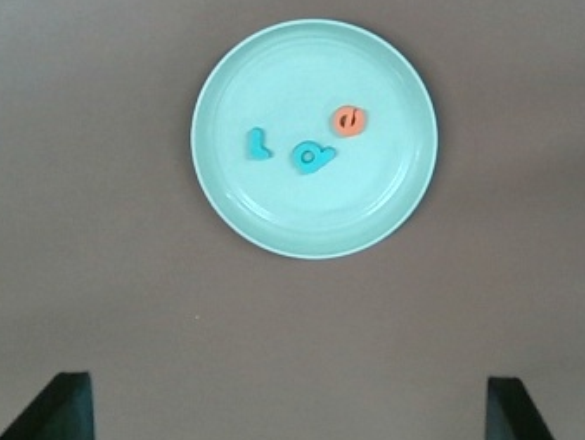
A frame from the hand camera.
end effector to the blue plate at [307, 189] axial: 0.410 m.
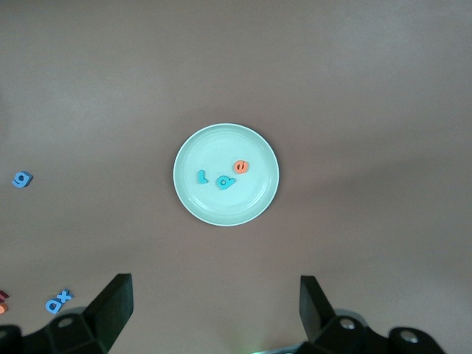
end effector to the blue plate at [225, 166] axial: 0.399 m.
